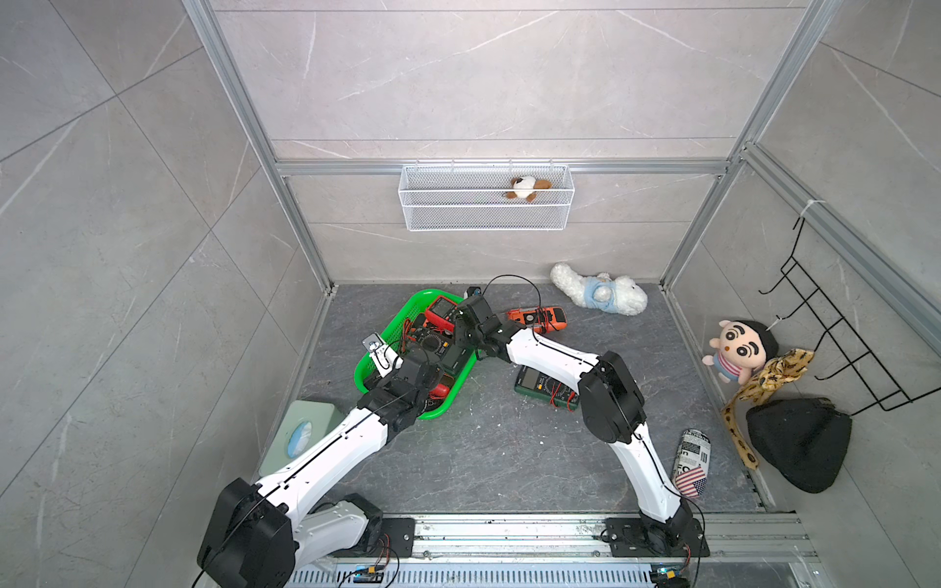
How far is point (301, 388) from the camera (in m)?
1.000
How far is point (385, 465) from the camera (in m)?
0.849
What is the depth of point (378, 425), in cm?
54.9
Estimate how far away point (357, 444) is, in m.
0.514
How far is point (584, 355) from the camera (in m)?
0.616
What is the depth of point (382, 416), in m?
0.562
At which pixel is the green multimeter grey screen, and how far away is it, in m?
(444, 351), 0.957 m
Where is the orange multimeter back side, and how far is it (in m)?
(544, 319), 1.068 m
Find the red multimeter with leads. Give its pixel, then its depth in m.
(441, 312), 1.012 m
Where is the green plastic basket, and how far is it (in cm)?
(426, 333), 99.0 cm
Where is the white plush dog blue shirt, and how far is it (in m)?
(586, 291), 1.097 m
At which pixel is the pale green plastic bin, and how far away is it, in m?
(305, 423), 0.833 m
